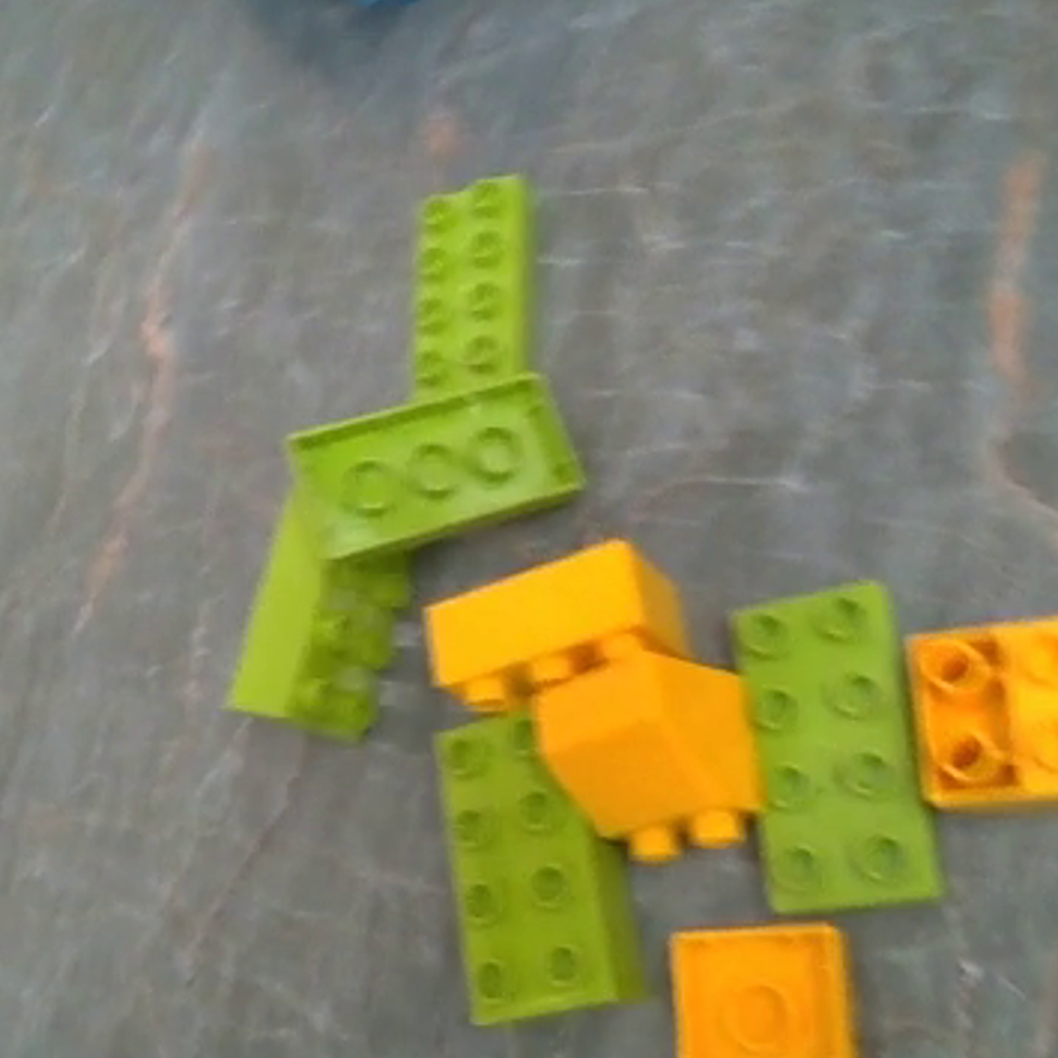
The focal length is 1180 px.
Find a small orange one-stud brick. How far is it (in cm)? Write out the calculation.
Location: (760, 996)
Endpoints: (677, 1023), (850, 1015)
Size in pixels = √((850 - 677)² + (1023 - 1015)²) = 173 px
Real size ≈ 3.2 cm
Depth = focal length × real size / size in pixels = 1180 × 3.2 / 173 = 21.8 cm
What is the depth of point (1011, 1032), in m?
0.211
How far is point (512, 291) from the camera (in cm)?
30.6
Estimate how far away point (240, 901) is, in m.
0.301
